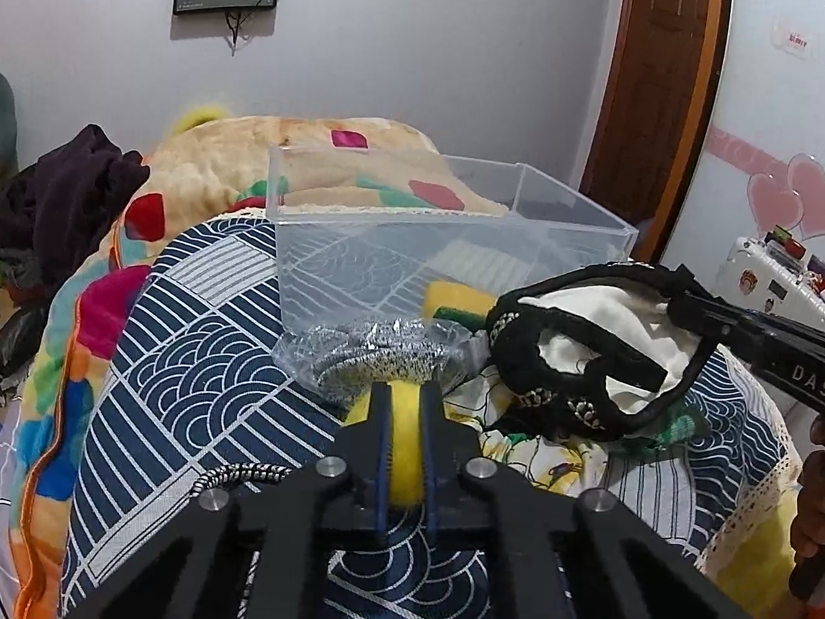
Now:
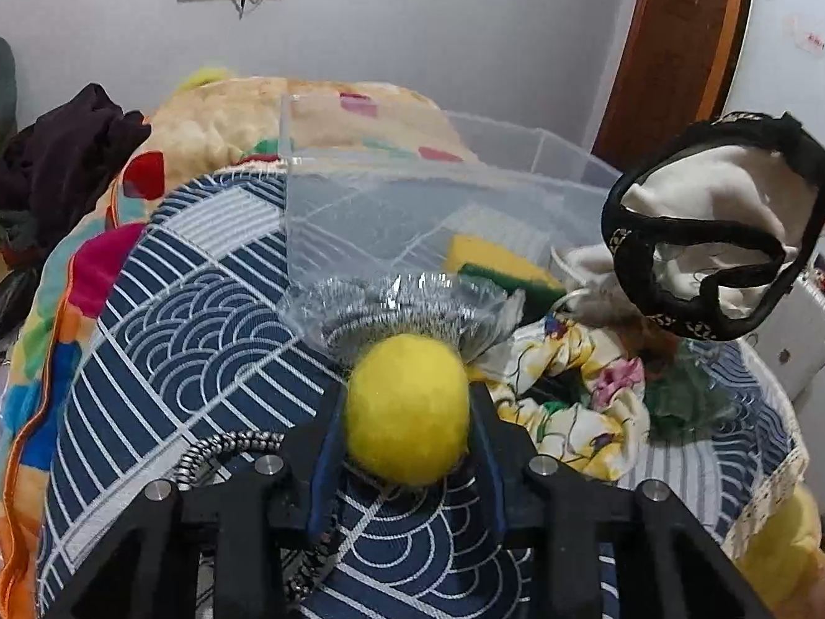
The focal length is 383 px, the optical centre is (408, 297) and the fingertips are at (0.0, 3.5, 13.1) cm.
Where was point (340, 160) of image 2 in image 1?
[330, 208]
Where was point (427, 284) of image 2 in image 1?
[401, 327]
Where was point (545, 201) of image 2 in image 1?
[529, 233]
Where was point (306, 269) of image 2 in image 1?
[298, 315]
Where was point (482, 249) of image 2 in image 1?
[457, 292]
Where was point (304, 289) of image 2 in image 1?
[296, 335]
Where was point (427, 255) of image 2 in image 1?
[410, 297]
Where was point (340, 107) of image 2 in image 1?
[332, 147]
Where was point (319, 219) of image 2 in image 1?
[310, 265]
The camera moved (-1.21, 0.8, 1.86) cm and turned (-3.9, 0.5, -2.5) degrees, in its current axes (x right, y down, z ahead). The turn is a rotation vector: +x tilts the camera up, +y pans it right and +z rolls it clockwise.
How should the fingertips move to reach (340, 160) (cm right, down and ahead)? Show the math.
In image 1: (330, 208)
Lens distortion: too large to triangulate
Depth ~ 15.4 cm
Right of the camera ~ -2.9 cm
Down from the camera ~ -5.8 cm
Offset = (right, down, depth) - fingertips = (-2.9, -5.8, 15.4) - (0.0, 3.5, 13.1) = (-2.9, -9.3, 2.3) cm
Between the fingers? no
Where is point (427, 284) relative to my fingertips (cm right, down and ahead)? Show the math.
In image 1: (401, 327)
Lens distortion: small
With the camera's turn undone = (401, 327) rotated by (3.9, -0.5, 2.5) degrees = (397, 300)
Disparity in x = 397 - 427 = -30 px
Pixels from centre = 397 - 408 = -11 px
Depth = (focal length * move right - pixels from centre * move ahead) / disparity = (383 * (-1.21) - (-11) * 1.86) / (-30) = (-463.43 - (-20.46)) / (-30) = -442.97 / (-30) = 14.8 cm
Right of the camera = (x - centre x) * depth / focal length = (427 - 408) * 14.8 / 383 = 0.7 cm
Down from the camera = (y - centre y) * depth / focal length = (284 - 297) * 14.8 / 383 = -0.5 cm
Offset = (right, down, depth) - fingertips = (0.7, -0.5, 14.8) - (0.0, 3.5, 13.1) = (0.7, -4.0, 1.7) cm
Between the fingers? no
